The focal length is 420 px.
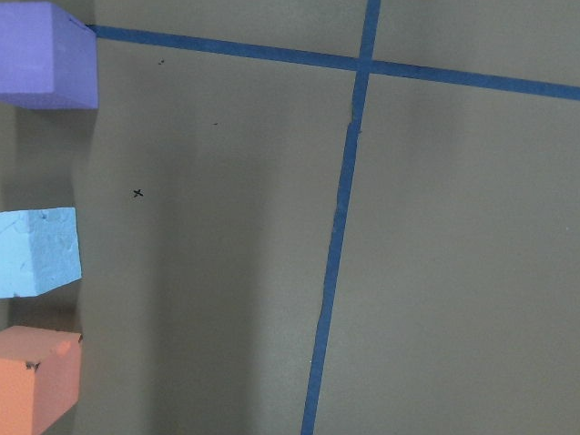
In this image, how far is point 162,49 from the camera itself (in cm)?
33.4

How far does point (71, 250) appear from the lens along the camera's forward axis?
33.8 cm

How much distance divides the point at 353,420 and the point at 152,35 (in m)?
0.353

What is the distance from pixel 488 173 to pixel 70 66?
1.059ft

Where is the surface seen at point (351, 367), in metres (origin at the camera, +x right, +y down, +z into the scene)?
(0.050, 0.123, 0.346)

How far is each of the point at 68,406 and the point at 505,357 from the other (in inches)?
14.10

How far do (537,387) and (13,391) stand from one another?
398 millimetres

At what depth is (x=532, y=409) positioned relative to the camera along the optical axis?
1.122 feet

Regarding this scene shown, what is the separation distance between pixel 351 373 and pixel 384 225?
0.411 feet

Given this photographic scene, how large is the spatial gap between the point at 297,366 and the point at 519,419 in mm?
186

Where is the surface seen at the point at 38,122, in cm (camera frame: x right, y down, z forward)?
(-20.5, -7.8, 34.3)

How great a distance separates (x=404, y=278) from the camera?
1.112ft

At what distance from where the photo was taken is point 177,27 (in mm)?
333

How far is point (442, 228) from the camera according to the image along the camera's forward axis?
1.098 feet

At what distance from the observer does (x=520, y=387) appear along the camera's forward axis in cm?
34.1

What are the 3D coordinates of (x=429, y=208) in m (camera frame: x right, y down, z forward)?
(0.111, -0.007, 0.334)

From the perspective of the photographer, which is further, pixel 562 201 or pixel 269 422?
pixel 269 422

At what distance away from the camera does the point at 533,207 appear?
33.0 centimetres

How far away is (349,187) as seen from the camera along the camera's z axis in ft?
1.101
